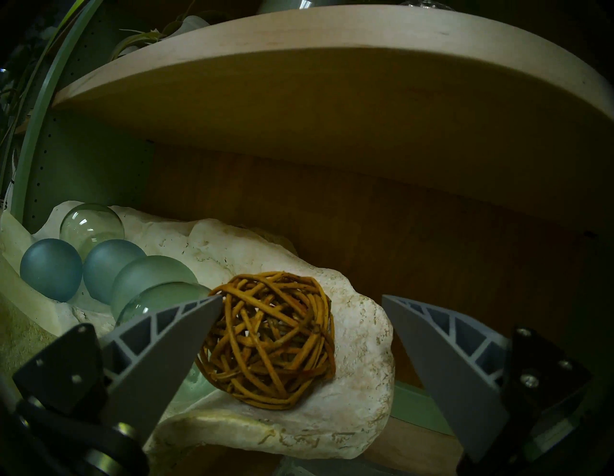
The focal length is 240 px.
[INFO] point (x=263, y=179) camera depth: 42.5 cm
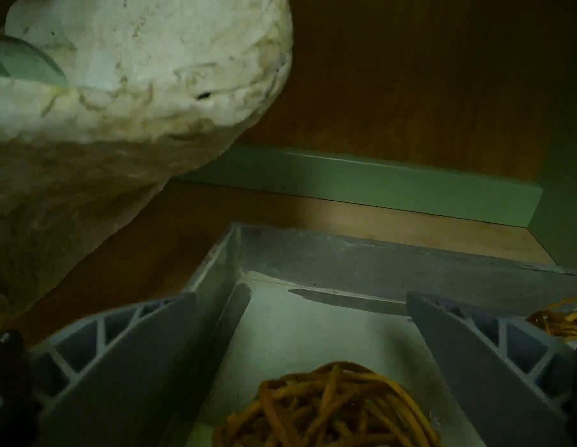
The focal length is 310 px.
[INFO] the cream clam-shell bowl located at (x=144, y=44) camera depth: 13.9 cm
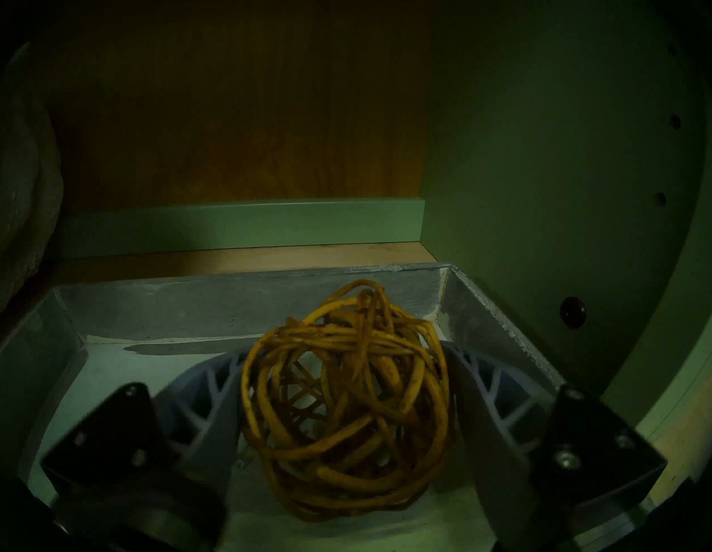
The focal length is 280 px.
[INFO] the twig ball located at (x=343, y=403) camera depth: 8.1 cm
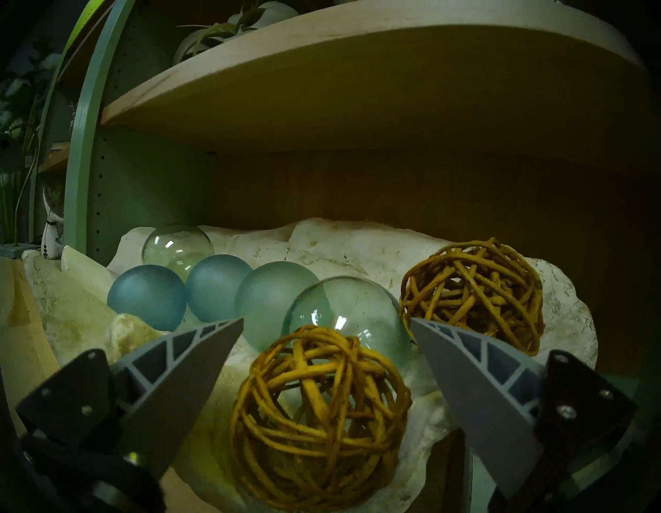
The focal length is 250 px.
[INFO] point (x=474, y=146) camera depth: 31.5 cm
